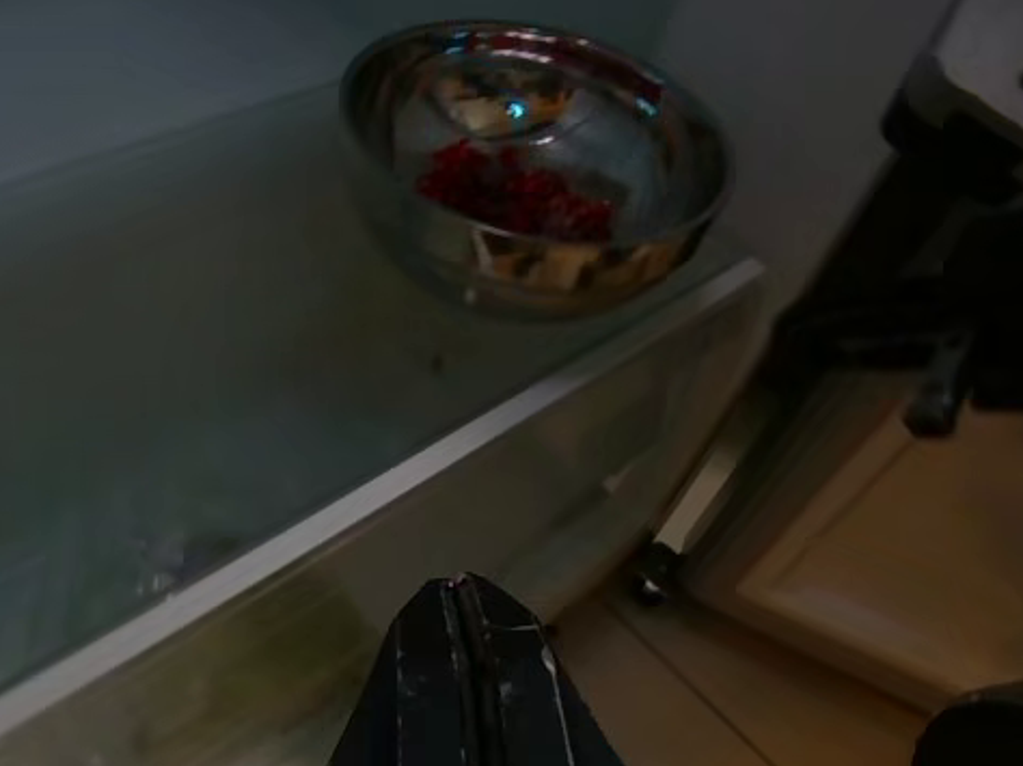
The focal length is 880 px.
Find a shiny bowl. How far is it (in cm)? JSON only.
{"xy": [594, 115], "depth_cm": 42.6}
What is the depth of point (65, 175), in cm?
47.1
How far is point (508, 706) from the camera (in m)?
0.079
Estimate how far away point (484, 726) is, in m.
0.078
